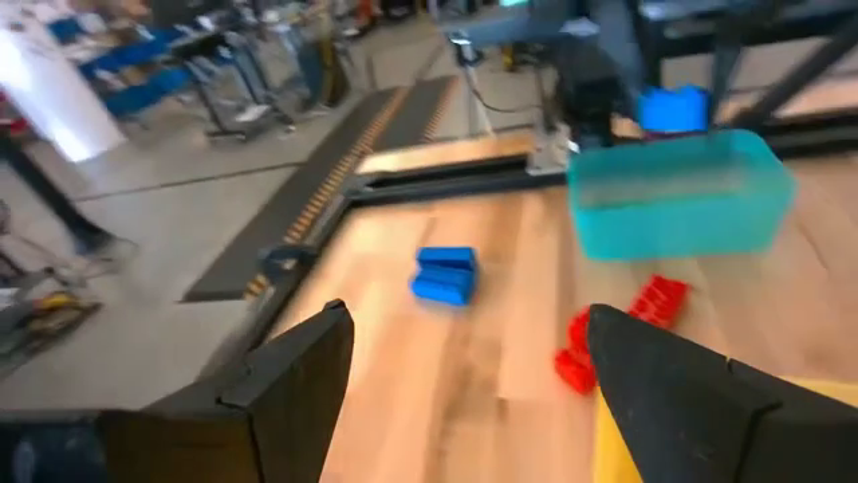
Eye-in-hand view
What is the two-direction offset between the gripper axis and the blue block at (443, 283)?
1 mm to the left, then 135 mm down
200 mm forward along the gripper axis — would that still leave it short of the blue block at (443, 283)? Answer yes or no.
yes
